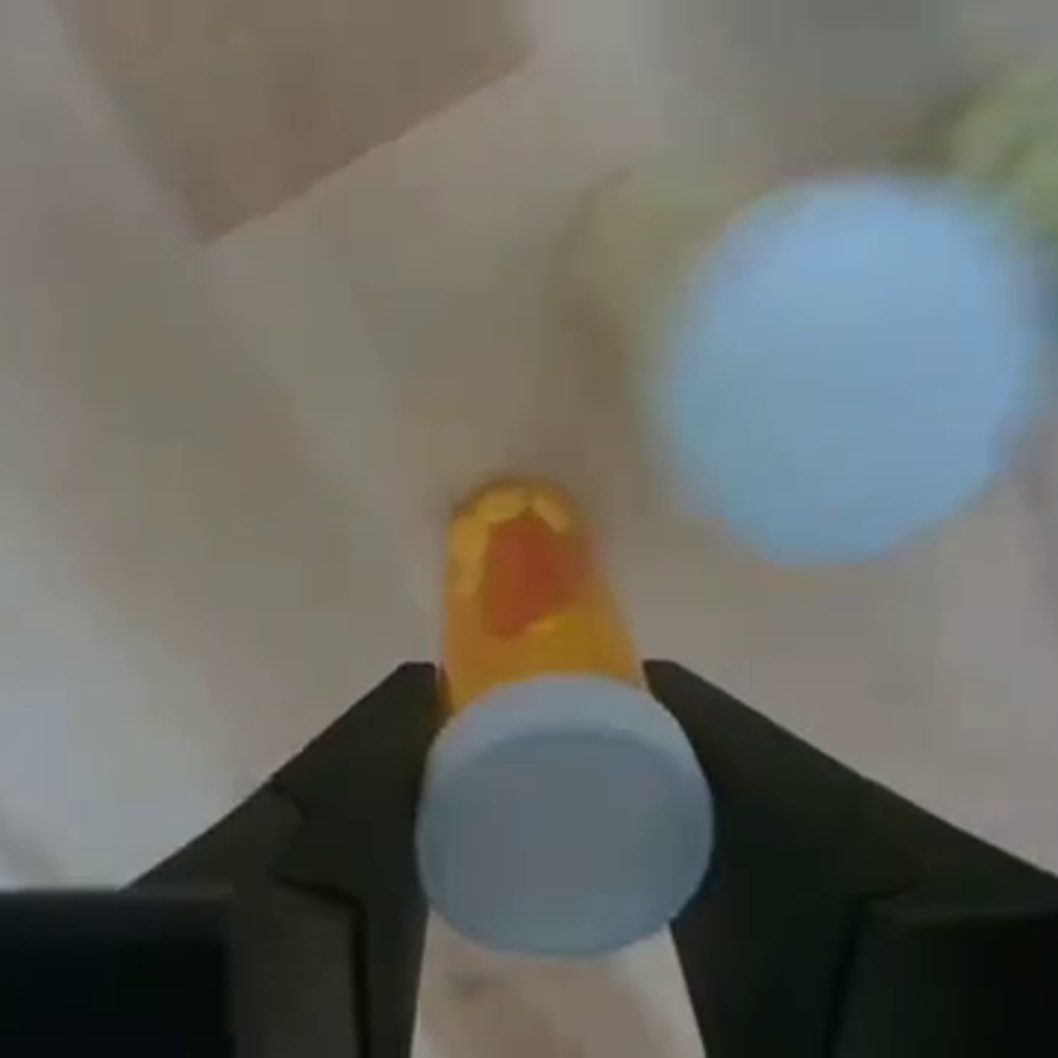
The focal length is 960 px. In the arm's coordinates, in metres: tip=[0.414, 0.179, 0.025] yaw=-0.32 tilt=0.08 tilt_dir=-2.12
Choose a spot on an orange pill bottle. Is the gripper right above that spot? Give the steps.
Orange pill bottle: at (539, 633)
Where the gripper would land: (544, 697)
Offset right in the image ≈ -0.002 m
Offset up in the image ≈ 0.016 m
Image right, in the arm's axes = (cos(yaw), sin(yaw)) = (cos(-0.32), sin(-0.32)) = (0.949, -0.315)
Image up, in the arm's axes = (-sin(yaw), cos(yaw)) = (0.315, 0.949)
Move = offset right × image right + offset up × image up = -0.002 × (0.949, -0.315) + 0.016 × (0.315, 0.949) = (0.003, 0.016) m
New position = tip + move = (0.414, 0.179) + (0.003, 0.016) = (0.417, 0.195) m
Length of the move = √(0.003² + 0.016²) = 0.016 m
Lined up (within 0.02 m)? 0.016 < 0.02, so yes
